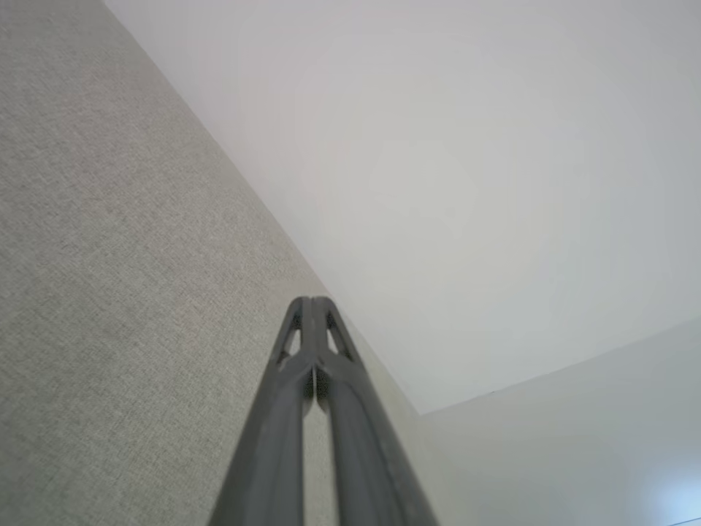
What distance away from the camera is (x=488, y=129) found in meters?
0.562

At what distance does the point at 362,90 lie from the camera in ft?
1.775

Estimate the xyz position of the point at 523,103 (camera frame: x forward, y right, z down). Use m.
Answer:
(0.519, 0.241, -0.225)

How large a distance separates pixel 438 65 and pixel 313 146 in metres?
0.218

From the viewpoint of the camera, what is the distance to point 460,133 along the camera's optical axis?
0.571 metres

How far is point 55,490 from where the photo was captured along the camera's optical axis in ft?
0.441

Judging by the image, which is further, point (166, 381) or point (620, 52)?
point (620, 52)

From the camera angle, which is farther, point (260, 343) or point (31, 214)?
point (260, 343)

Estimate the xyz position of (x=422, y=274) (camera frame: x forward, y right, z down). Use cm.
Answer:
(71.8, 13.7, 2.0)

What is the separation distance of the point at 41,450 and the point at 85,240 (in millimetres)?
108

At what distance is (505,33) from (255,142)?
1.278 ft

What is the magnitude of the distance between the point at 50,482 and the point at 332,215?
555 millimetres

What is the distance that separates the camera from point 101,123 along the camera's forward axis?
0.806 feet

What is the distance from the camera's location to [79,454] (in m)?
0.146

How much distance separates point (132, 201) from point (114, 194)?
13 mm

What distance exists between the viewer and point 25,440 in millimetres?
131

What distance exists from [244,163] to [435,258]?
387 millimetres

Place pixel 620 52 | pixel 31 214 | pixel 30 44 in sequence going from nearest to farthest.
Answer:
pixel 31 214, pixel 30 44, pixel 620 52

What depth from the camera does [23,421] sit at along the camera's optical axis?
13.3 centimetres

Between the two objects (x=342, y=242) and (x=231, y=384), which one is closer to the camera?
(x=231, y=384)

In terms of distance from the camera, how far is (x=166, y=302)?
0.218 meters

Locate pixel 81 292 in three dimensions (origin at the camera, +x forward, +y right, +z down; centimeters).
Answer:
(17.4, -14.0, 1.6)

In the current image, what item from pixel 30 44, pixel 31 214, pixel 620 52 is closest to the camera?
pixel 31 214
